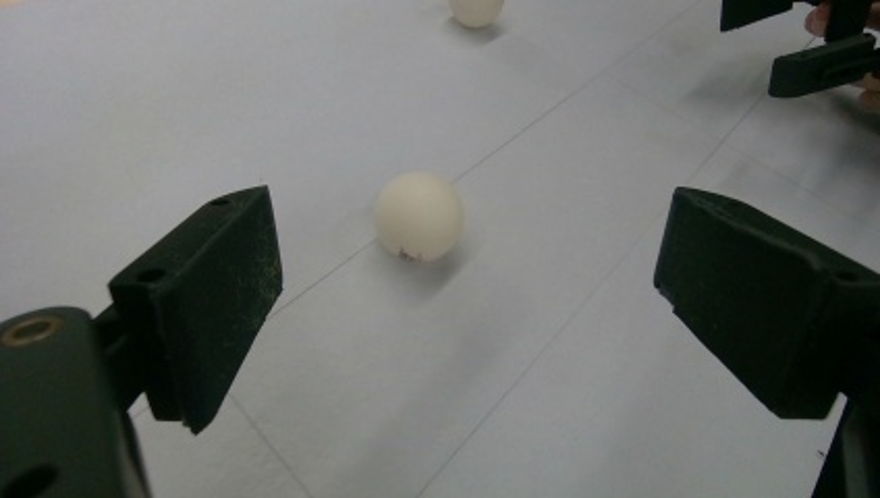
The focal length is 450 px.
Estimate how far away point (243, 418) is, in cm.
16.3
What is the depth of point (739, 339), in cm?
7.6
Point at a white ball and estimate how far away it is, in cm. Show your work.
Location: (420, 208)
Endpoints: (419, 173), (419, 260)
Size in pixels = 260 - 173 = 87 px
Real size: about 3.7 cm
Distance from the camera = focal length * real size / size in pixels = 450 * 3.7 / 87 = 19.1 cm
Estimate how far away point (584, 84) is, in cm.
30.8
